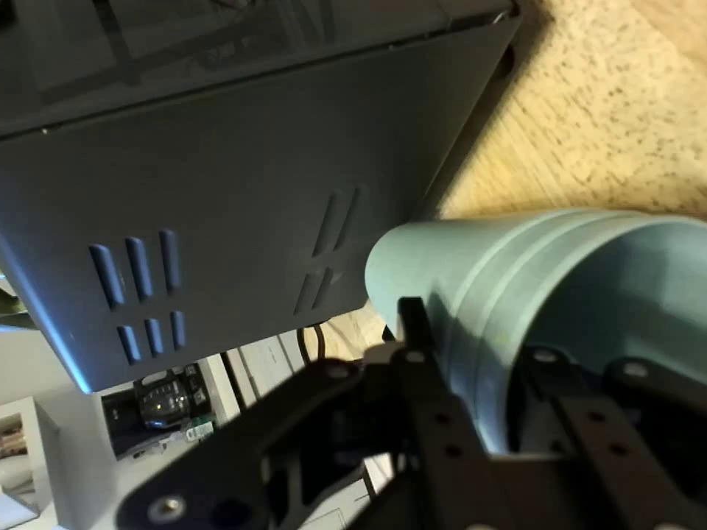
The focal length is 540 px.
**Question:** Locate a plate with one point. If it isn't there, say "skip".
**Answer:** skip

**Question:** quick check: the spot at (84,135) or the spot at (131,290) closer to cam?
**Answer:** the spot at (84,135)

